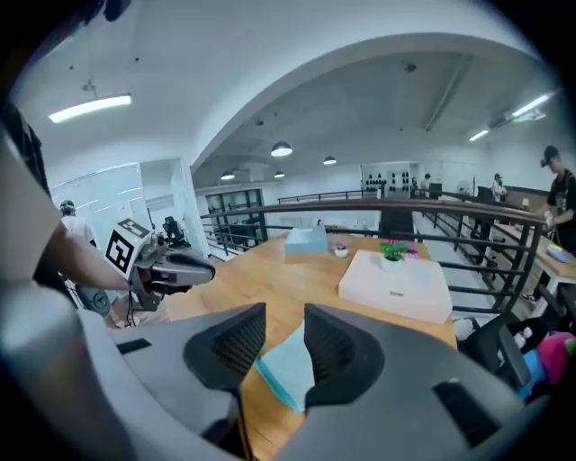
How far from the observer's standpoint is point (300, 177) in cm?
666.0

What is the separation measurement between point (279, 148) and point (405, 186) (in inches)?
235.82

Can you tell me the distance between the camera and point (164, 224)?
133.43 inches

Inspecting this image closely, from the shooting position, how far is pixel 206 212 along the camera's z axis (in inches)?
204.97

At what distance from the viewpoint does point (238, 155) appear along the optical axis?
501.9cm

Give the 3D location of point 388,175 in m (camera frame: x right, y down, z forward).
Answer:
(4.672, -2.847, 5.160)

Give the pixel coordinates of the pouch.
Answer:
(286, 367)

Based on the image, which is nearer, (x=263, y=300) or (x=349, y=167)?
(x=263, y=300)

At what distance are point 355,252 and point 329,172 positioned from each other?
6311 mm

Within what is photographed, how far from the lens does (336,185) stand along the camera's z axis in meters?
5.985

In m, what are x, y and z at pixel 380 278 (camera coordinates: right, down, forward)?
(0.274, 0.124, 0.349)

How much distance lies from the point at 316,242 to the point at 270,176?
6.409 meters

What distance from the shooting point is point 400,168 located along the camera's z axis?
4.688m

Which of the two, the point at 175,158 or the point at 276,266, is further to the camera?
the point at 175,158

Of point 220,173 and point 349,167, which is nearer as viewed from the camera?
point 220,173

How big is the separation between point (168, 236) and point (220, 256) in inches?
106.23

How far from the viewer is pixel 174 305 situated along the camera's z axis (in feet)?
1.387

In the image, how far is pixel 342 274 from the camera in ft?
1.664
